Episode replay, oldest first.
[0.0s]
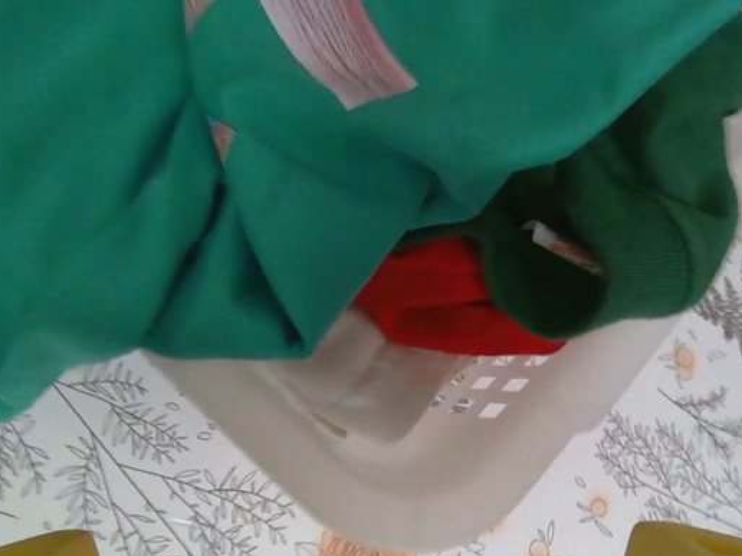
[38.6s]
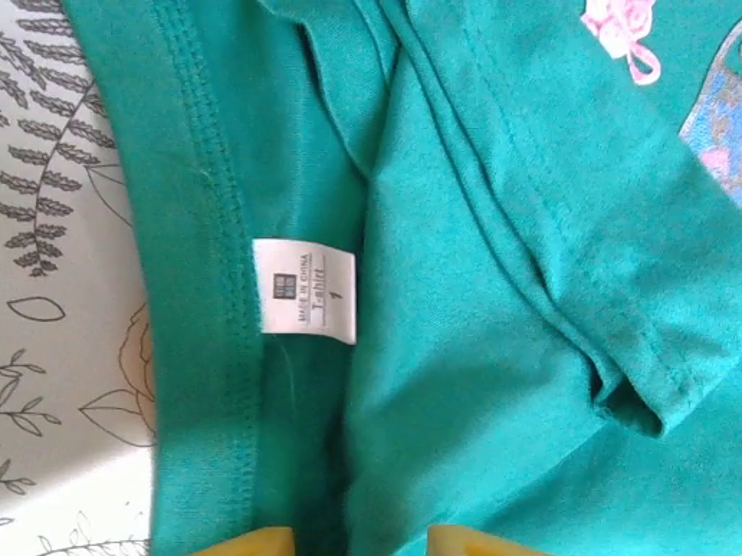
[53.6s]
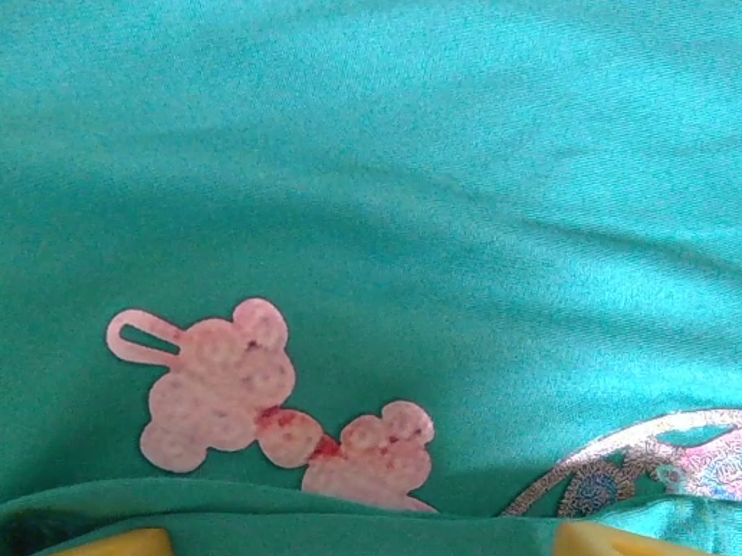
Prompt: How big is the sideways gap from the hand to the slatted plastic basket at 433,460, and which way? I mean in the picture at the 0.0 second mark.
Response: Right 1.8 cm.

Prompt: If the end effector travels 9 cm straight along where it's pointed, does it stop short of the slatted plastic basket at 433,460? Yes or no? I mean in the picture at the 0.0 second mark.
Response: No.

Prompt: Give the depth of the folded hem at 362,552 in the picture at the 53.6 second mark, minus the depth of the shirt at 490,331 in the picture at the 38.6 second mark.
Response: -3.8 cm.

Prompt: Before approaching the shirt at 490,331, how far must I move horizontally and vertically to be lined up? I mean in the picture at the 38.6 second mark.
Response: Right 3.1 cm and up 1.7 cm.

